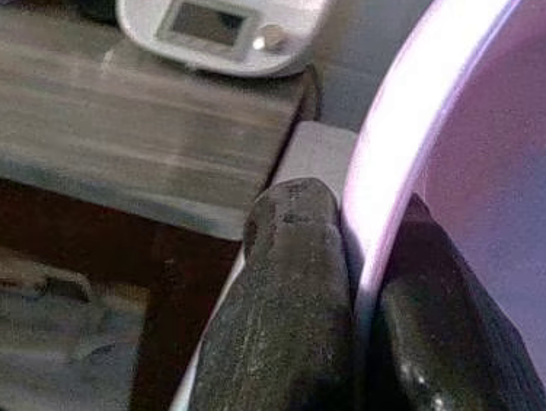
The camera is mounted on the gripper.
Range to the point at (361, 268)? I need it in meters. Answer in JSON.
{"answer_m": 0.071}
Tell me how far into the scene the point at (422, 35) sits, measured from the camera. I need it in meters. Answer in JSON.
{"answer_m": 0.081}
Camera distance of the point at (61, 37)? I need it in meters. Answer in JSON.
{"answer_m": 0.795}
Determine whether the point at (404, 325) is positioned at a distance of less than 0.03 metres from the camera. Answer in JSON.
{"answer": false}
